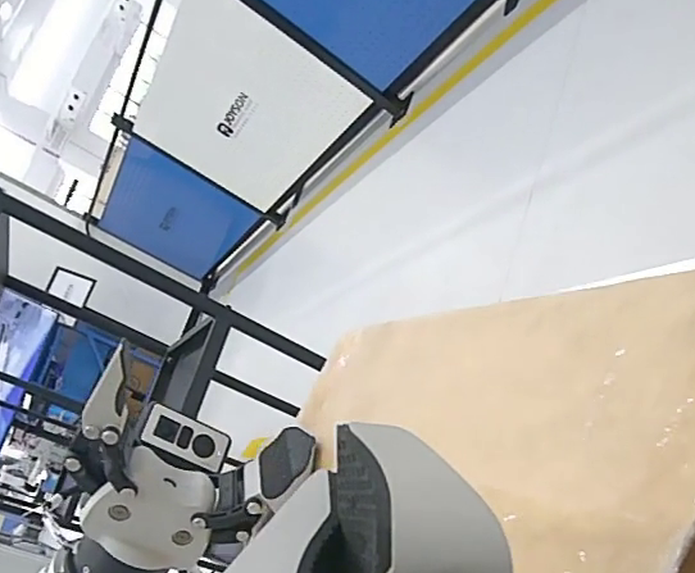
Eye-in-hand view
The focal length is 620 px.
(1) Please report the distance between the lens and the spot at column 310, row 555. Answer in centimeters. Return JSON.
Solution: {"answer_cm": 9.2}
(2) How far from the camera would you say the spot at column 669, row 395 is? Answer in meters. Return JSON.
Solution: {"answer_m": 0.179}
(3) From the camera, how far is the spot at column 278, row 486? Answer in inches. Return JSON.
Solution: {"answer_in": 14.0}
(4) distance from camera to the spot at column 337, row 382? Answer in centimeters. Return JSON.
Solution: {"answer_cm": 39.6}
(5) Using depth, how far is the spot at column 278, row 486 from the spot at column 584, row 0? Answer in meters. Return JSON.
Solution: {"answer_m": 2.155}
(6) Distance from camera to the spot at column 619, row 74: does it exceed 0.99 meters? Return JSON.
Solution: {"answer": true}
